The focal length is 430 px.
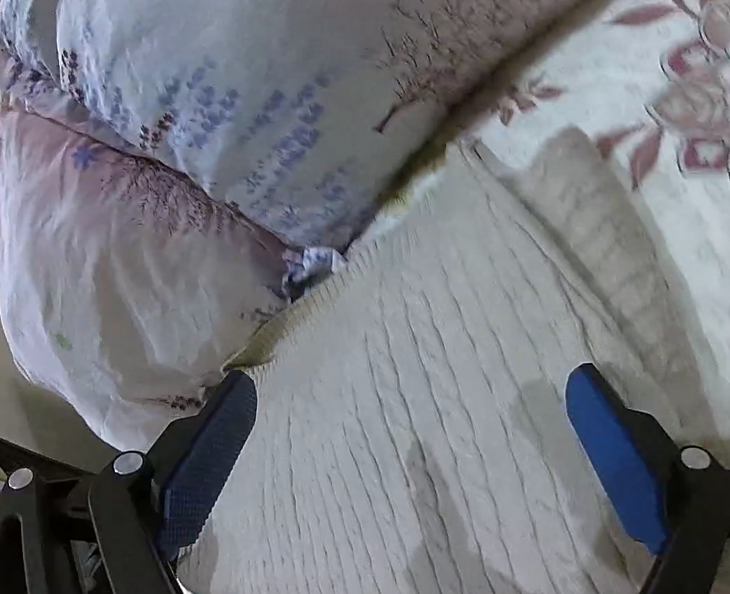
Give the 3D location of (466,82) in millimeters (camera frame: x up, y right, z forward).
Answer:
(122, 56, 216)

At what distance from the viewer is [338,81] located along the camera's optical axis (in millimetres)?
203

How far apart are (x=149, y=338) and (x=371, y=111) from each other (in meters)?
0.277

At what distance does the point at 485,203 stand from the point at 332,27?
11.7 cm

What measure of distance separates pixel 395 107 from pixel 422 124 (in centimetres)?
2.3

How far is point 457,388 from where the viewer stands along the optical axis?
186 millimetres

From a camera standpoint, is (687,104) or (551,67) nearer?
(687,104)

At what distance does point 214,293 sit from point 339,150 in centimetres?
15.2

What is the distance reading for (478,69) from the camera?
0.681ft

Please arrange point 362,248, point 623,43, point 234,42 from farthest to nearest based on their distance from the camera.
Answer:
1. point 362,248
2. point 234,42
3. point 623,43

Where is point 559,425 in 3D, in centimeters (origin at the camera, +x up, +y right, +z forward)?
(-4.8, 7.0, 14.0)

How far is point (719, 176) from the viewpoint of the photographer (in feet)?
0.352

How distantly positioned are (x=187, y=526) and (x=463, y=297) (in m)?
0.157

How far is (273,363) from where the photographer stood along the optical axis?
0.356 metres

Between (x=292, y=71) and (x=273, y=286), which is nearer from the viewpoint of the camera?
(x=292, y=71)

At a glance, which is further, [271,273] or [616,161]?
[271,273]

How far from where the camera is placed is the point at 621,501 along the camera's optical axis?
0.236 ft

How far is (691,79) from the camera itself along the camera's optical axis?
0.116 m

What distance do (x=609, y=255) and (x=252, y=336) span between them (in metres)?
0.289

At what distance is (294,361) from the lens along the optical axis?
326 millimetres

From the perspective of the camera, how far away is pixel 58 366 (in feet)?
1.250

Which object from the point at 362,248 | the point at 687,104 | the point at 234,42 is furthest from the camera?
the point at 362,248

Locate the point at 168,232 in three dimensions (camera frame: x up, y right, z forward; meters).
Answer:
(0.046, -0.151, 0.298)
